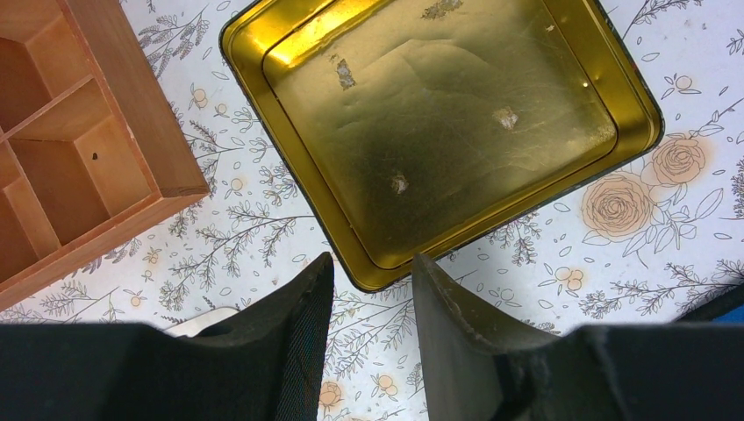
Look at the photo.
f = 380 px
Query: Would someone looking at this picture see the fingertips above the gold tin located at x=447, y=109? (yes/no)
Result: no
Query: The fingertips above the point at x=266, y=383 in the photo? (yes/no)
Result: yes
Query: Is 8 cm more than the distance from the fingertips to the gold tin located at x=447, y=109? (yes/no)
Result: no
